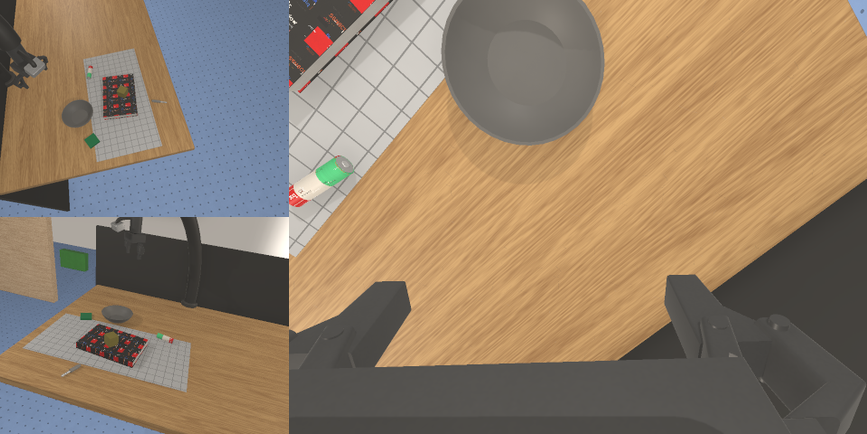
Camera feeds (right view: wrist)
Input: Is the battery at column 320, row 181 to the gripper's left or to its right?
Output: left
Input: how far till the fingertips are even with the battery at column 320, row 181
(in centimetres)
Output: 25.0 centimetres
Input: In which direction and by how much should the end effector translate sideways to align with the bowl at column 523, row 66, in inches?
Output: 1.2 inches left
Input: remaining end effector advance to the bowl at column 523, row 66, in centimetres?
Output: 26.9 centimetres
